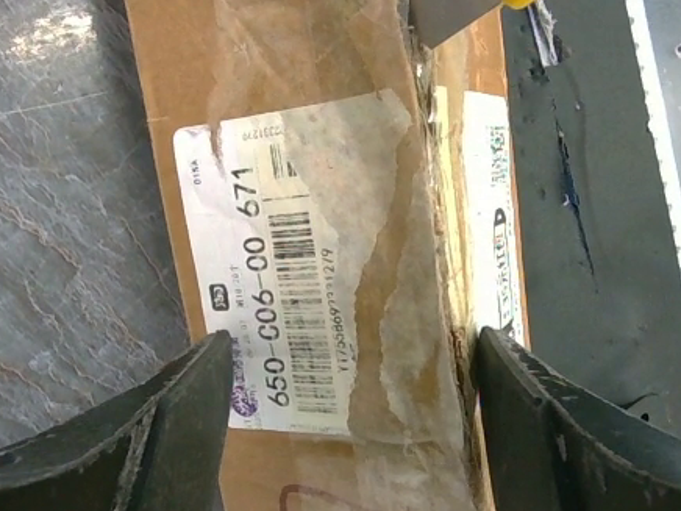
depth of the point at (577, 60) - 9.9 inches
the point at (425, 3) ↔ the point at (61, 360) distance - 5.7 inches
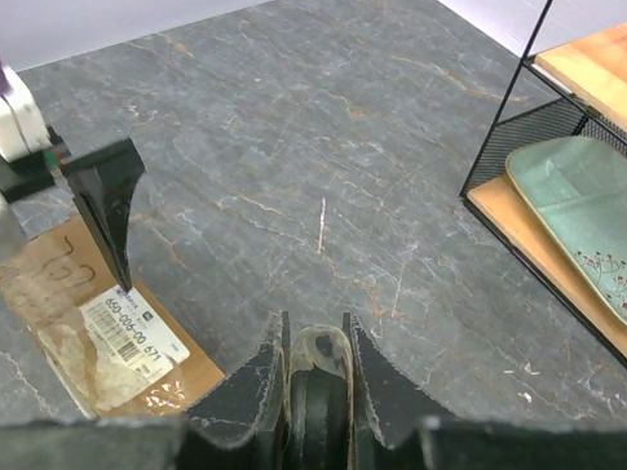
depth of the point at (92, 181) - 9.0 inches
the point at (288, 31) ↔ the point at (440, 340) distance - 18.4 inches
